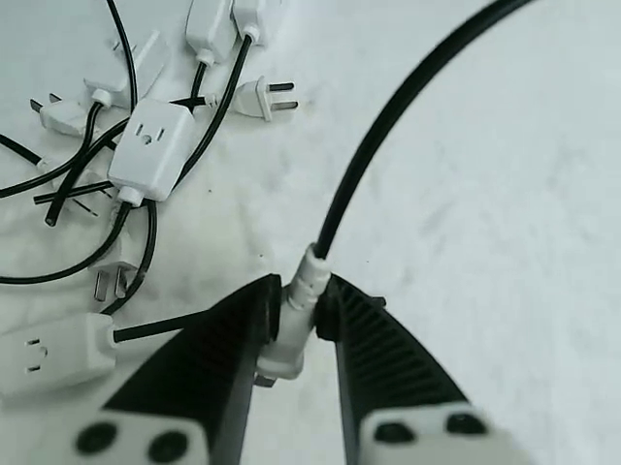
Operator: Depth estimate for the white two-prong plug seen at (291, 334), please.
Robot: 13.9 centimeters
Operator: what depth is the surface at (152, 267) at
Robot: 23.2 centimeters
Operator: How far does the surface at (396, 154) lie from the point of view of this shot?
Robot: 24.3 centimeters
